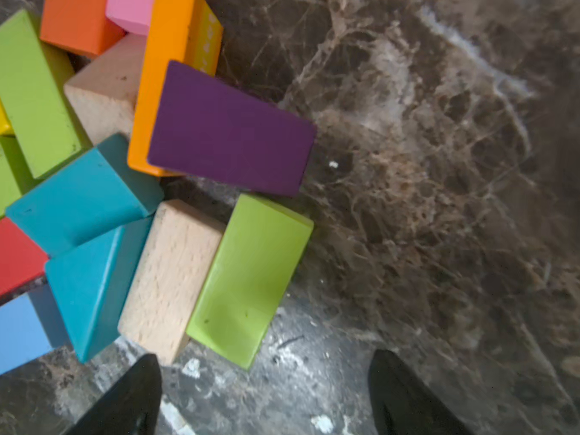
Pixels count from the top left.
The distance from the camera to the green brick seen at (x=248, y=279) is 4 inches.
The range from the camera to the bare wood brick seen at (x=169, y=277) is 5 inches.
